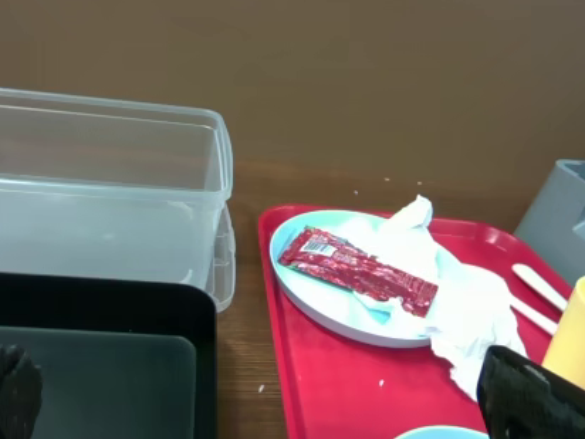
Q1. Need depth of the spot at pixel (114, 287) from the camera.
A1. Roughly 0.303m from the viewpoint.

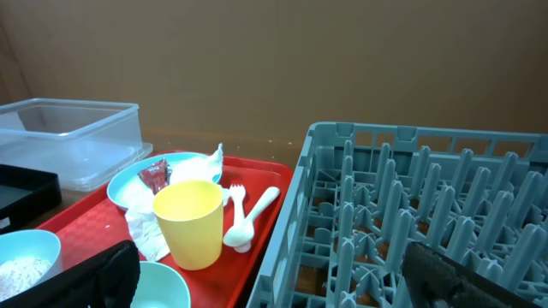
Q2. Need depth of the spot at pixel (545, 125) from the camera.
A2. Roughly 0.501m from the viewpoint.

